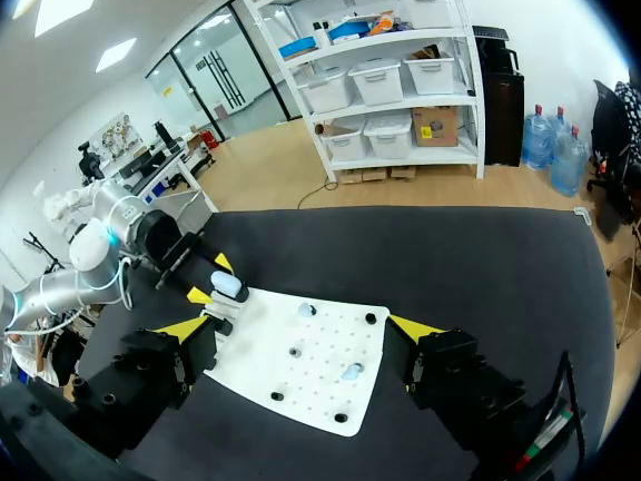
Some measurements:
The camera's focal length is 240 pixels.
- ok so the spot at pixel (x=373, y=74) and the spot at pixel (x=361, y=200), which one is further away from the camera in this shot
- the spot at pixel (x=361, y=200)
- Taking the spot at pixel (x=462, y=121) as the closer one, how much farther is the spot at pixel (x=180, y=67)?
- 132 centimetres
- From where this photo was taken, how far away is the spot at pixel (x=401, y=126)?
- 134 centimetres
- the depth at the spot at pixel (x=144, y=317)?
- 41 centimetres
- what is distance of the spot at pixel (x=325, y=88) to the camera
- 123 centimetres
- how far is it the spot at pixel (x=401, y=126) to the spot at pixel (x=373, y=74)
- 41 centimetres
